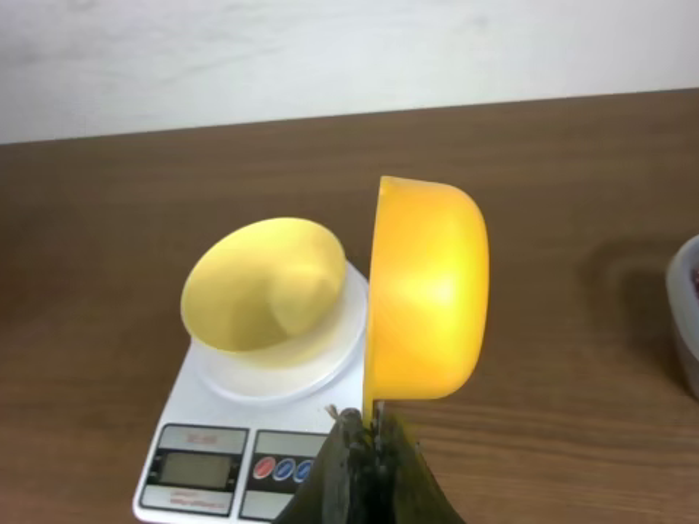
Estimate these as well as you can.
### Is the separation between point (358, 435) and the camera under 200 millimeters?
yes

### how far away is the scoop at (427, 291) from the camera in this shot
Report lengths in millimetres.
90 millimeters

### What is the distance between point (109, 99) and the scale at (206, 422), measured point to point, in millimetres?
521 millimeters

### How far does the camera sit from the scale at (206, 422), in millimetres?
344 millimeters

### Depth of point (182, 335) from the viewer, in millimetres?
432 millimeters

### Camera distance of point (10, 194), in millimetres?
662 millimeters

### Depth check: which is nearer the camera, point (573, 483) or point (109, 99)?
point (573, 483)

